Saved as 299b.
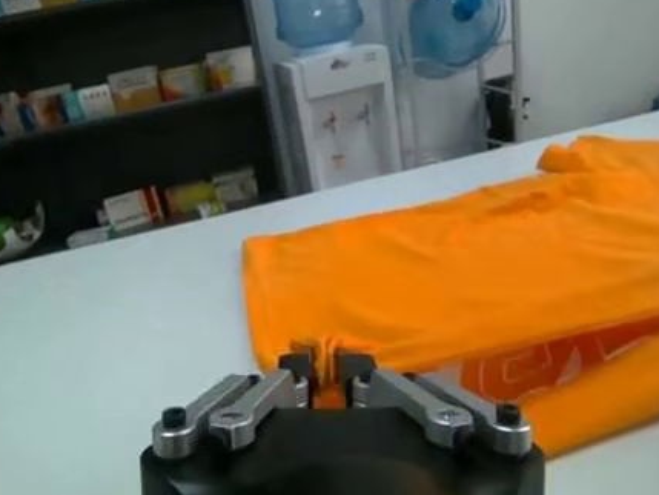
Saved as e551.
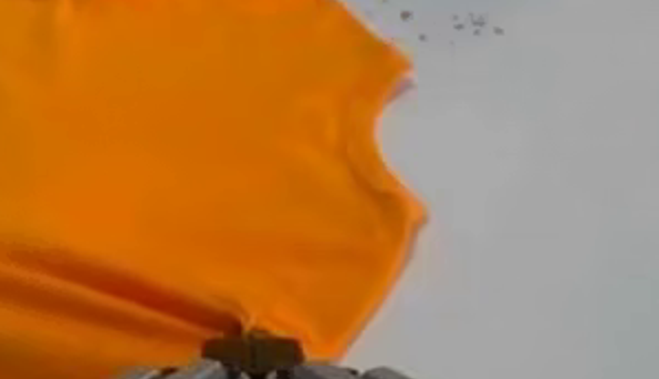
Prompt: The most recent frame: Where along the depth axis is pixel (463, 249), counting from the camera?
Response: 336 millimeters

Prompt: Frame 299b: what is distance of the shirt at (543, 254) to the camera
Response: 385 millimeters

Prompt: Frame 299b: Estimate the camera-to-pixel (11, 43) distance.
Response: 1510 millimeters

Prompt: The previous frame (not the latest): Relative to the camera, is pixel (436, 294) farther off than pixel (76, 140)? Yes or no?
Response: No

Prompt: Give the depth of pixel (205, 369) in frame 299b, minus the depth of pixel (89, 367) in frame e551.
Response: 78 millimeters

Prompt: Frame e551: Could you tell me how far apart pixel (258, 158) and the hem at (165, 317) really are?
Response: 123 millimeters

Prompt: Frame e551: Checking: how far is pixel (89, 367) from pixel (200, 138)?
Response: 165 millimeters

